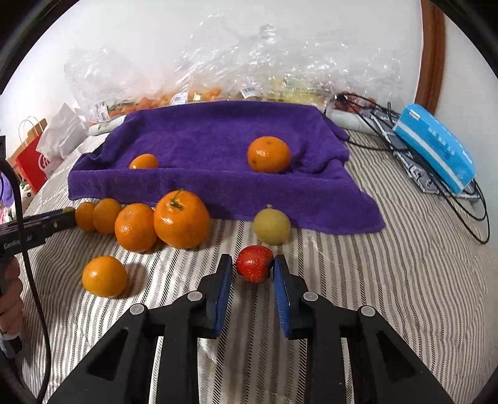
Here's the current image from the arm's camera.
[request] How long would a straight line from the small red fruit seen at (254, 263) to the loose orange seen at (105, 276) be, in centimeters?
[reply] 10.5
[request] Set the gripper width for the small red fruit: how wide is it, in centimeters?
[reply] 2.2
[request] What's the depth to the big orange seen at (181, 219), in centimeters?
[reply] 12.0
